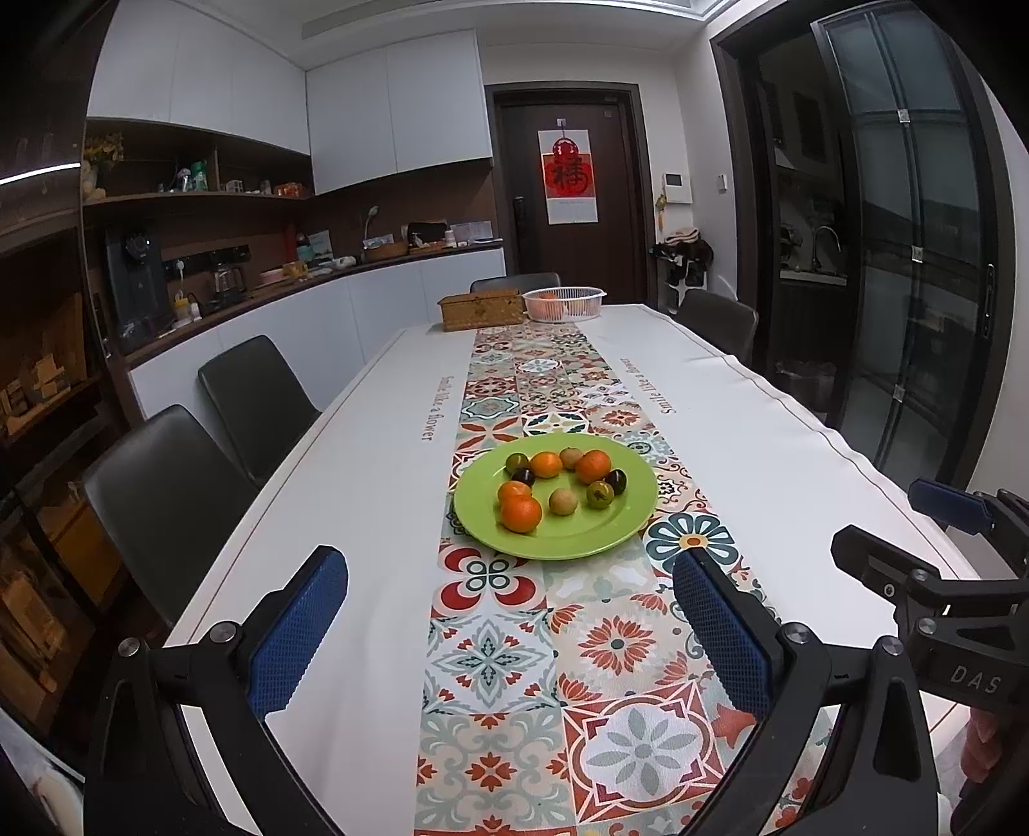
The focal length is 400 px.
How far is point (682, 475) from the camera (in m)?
0.442
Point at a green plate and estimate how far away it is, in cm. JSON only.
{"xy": [587, 532], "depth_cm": 37.0}
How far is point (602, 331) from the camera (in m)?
1.030
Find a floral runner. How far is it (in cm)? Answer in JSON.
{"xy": [577, 709], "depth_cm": 22.3}
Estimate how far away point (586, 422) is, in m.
0.584
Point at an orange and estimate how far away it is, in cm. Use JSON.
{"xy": [519, 515], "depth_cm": 36.8}
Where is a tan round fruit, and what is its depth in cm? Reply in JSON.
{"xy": [563, 503], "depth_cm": 39.3}
